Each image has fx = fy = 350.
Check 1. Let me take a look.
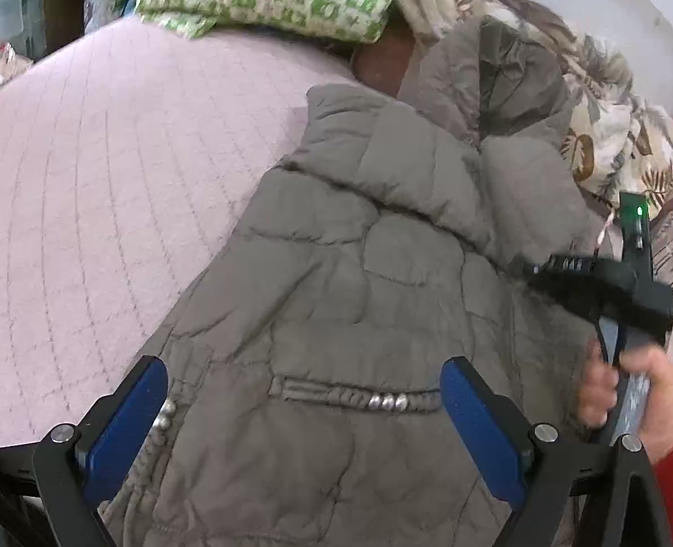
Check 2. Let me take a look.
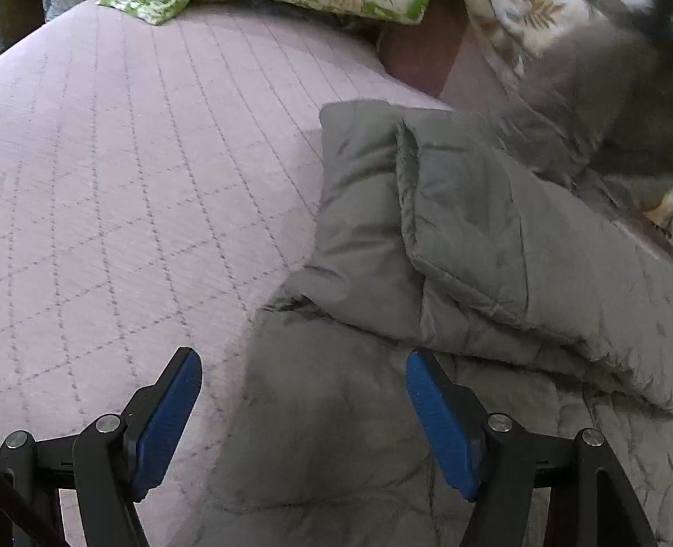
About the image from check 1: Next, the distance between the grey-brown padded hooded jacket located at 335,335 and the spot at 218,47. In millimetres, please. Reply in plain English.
They're about 541 mm apart.
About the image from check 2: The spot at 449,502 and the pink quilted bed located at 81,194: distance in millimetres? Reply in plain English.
I'd say 289 mm.
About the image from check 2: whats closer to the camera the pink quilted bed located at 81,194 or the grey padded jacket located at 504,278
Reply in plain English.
Going with the grey padded jacket.
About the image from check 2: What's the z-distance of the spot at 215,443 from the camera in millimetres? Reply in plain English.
Depth: 149 mm.
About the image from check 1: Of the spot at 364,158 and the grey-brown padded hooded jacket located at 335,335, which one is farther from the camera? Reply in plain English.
The spot at 364,158 is further.
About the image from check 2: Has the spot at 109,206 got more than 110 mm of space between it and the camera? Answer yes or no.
yes
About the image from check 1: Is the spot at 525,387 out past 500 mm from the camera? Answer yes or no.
no
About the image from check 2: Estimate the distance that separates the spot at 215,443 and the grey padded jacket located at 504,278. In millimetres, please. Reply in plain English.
Roughly 164 mm in a straight line.
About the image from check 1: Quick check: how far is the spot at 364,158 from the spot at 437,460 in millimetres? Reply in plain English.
Around 261 mm, point to point.
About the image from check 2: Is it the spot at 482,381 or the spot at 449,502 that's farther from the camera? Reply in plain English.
The spot at 482,381 is more distant.
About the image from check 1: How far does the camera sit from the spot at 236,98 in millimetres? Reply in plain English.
The spot at 236,98 sits about 410 mm away.
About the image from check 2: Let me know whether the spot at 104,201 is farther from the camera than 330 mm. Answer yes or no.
no
